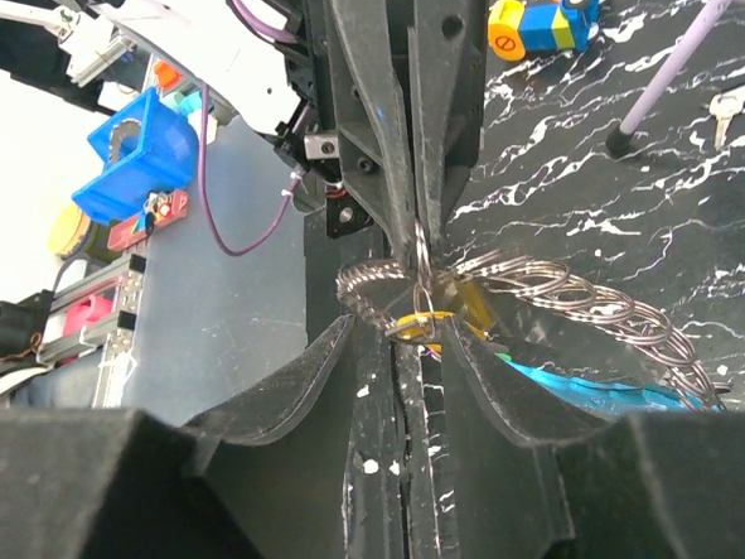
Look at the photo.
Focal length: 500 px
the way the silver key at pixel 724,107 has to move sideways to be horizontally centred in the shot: left.
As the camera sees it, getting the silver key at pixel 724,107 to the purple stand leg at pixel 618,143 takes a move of 3.3 inches left, 1.0 inches down and 1.1 inches forward.
